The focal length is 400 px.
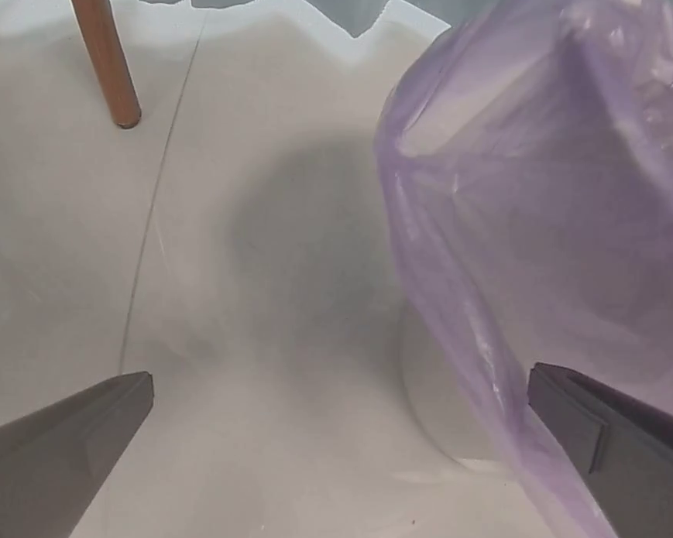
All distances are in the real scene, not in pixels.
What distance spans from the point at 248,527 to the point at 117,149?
0.314 meters

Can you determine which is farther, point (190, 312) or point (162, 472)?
point (190, 312)

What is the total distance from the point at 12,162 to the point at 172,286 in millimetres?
202

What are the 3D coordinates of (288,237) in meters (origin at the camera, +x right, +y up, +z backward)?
(-0.038, 0.025, -0.320)

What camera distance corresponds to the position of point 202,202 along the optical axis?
0.317 m

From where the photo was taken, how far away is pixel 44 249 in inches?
10.76

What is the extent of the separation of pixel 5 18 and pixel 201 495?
583mm

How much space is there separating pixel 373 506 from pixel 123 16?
561mm

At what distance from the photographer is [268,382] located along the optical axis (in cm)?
27.2

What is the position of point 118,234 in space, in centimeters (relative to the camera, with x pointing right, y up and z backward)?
(-17.0, 2.1, -29.2)

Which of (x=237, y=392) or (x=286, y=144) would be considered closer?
(x=237, y=392)

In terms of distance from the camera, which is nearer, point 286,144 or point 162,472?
point 162,472

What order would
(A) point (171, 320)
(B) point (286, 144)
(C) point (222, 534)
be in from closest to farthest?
(C) point (222, 534), (A) point (171, 320), (B) point (286, 144)

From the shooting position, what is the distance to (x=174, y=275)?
0.289 metres

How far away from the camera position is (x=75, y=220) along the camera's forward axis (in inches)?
11.34

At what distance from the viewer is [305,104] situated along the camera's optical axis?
0.384 metres

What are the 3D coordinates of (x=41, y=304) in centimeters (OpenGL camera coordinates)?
(-21.5, -3.5, -25.8)

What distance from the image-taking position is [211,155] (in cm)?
33.8

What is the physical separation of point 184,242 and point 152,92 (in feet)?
0.581

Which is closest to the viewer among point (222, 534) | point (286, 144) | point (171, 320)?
point (222, 534)

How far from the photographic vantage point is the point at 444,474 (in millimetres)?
266

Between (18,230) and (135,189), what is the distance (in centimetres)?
10.4

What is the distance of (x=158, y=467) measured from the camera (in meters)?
0.236
